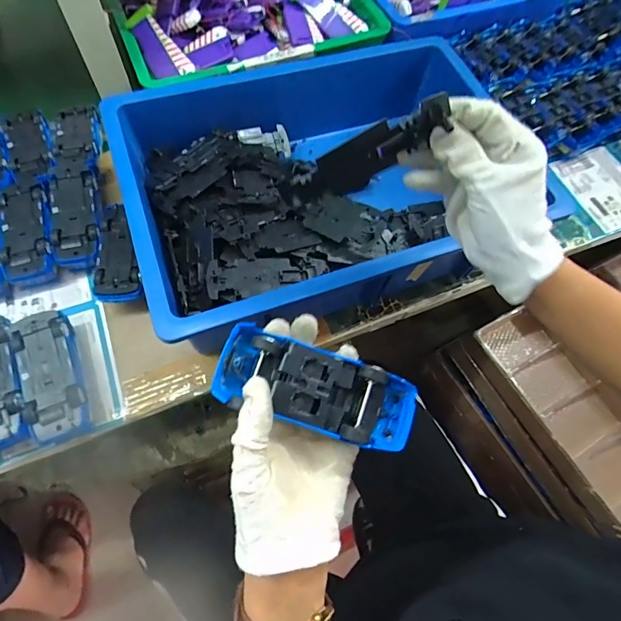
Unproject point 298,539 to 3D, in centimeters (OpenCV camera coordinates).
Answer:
(-0.7, 13.7, 24.4)

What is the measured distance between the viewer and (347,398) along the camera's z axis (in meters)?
0.282

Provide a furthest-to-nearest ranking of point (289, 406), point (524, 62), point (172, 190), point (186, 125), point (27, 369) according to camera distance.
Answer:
point (524, 62) > point (186, 125) > point (172, 190) > point (27, 369) > point (289, 406)

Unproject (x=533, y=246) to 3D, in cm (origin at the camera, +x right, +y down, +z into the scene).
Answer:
(15.7, -4.5, 28.8)

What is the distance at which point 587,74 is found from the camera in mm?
665

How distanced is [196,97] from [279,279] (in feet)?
0.877

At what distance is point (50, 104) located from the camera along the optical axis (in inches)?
43.54

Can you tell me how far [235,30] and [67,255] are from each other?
39.3 centimetres

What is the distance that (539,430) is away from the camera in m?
0.646

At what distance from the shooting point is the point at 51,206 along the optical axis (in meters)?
0.479

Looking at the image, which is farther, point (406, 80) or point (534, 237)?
point (406, 80)

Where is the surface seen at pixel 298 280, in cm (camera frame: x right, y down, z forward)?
(-1.2, -3.1, 42.7)

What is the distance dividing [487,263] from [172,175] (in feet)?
1.169

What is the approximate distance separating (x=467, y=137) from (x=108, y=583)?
1.190m

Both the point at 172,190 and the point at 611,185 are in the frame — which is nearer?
the point at 172,190

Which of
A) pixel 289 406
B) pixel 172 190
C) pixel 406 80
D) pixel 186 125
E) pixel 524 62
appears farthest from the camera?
pixel 524 62

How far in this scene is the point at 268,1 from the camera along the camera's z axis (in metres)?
0.590

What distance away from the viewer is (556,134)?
0.608 meters

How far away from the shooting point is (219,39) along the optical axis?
566mm

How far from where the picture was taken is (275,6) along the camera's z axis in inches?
23.23

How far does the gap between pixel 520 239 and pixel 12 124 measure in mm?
628

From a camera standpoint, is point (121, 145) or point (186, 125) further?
point (186, 125)

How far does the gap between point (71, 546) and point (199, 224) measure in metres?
0.910
